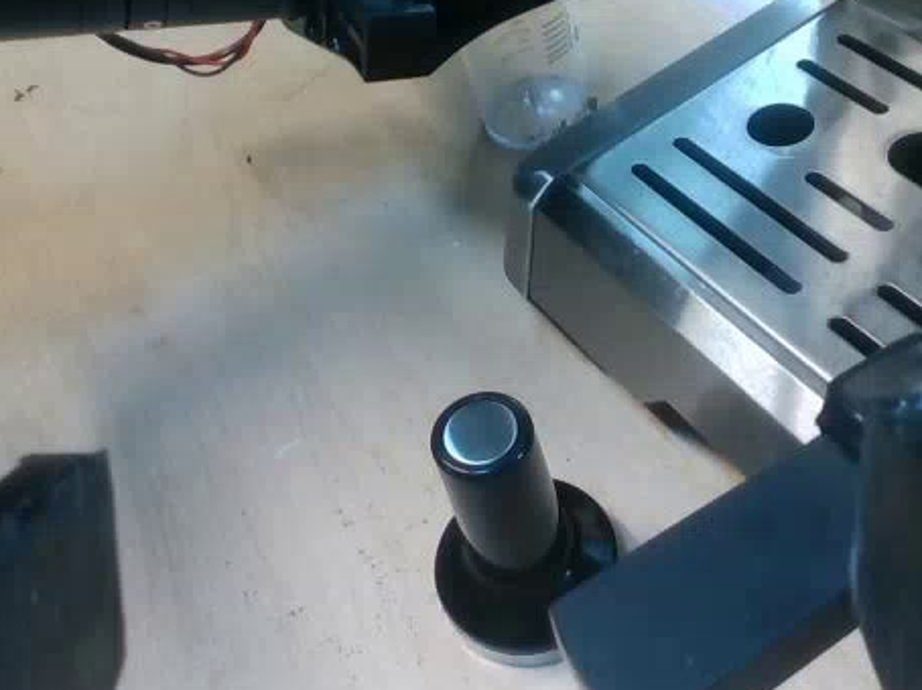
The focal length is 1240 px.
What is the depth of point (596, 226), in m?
0.35
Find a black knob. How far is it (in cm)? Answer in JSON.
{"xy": [527, 534], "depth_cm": 30.4}
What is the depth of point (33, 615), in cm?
9.0
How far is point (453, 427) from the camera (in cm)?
29.1
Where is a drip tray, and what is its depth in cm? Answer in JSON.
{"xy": [821, 189], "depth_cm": 33.6}
